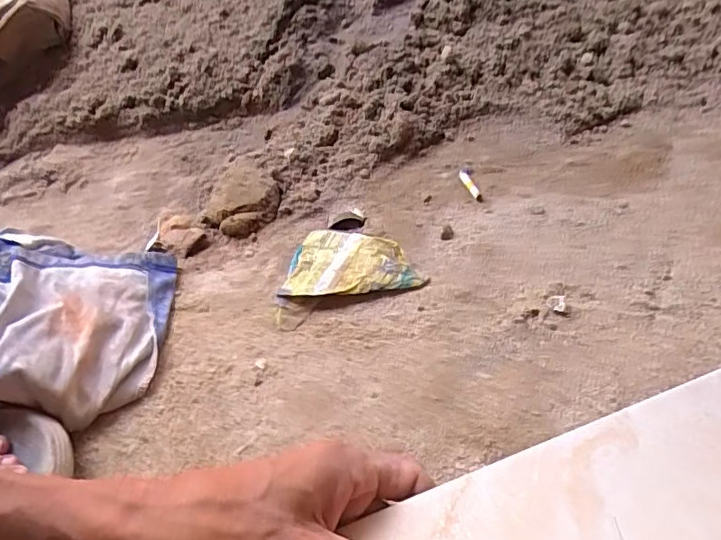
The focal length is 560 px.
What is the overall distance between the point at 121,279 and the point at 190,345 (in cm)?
9.4

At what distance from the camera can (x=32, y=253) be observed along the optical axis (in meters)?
0.516

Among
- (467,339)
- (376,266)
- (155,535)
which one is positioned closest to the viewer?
(155,535)

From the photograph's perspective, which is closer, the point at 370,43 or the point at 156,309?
the point at 156,309

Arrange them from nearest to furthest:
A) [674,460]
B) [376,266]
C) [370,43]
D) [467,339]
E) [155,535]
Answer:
[155,535], [674,460], [467,339], [376,266], [370,43]

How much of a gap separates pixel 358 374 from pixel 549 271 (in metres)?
0.207

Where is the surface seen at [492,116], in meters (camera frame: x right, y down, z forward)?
(0.158, -0.185, 0.680)

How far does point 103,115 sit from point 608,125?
683mm

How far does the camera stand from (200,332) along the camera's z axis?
50.1 centimetres

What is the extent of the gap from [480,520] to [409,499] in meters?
0.036

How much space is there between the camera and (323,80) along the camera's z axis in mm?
723

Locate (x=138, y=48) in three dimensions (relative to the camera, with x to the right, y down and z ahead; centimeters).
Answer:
(-33.0, -32.9, 82.9)

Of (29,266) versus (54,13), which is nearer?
(29,266)

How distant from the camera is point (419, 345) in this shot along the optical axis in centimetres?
47.0

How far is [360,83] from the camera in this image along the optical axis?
2.278 feet

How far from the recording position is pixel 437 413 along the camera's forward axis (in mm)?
422

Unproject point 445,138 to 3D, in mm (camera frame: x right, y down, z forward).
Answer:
(100, -155, 666)

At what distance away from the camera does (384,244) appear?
55.4 centimetres

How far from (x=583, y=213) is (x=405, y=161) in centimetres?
20.2

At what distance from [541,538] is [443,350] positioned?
0.204 m

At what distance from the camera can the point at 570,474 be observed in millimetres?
292

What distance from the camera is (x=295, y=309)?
1.652ft
